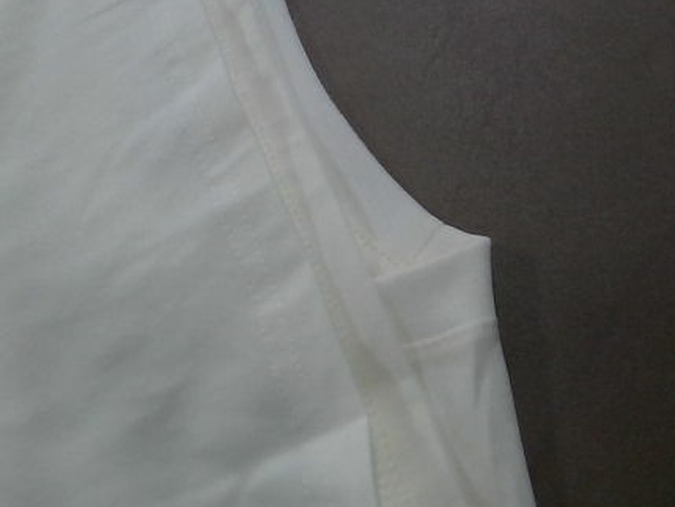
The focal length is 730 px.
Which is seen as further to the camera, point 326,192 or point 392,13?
point 392,13

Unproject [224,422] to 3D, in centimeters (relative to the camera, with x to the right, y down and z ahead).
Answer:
(-3.0, 4.5, 19.3)

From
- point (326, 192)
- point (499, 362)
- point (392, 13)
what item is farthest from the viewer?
point (392, 13)

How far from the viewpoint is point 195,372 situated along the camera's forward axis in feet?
0.654

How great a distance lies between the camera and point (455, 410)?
184mm

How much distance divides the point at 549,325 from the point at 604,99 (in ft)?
0.232

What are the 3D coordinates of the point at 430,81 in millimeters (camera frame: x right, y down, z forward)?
(29, -53, 225)

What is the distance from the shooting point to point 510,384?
0.188m

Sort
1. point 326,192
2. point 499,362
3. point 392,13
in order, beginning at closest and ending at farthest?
point 499,362 → point 326,192 → point 392,13

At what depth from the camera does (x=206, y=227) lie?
0.705 ft

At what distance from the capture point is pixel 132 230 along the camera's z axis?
21.9 cm

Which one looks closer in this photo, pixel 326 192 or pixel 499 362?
pixel 499 362

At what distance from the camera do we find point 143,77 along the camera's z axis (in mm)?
238

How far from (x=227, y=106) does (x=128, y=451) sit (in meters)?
0.107

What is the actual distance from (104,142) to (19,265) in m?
0.046

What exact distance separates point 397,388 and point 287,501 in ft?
0.130

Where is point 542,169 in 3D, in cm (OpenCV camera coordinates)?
(5.9, -2.4, 20.8)

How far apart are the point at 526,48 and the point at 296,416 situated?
0.130 m

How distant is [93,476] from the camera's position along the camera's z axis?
0.194 meters

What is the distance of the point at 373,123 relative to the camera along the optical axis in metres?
0.224

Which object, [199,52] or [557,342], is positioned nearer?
[557,342]

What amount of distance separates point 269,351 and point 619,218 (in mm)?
102

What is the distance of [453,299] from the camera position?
19.3 centimetres
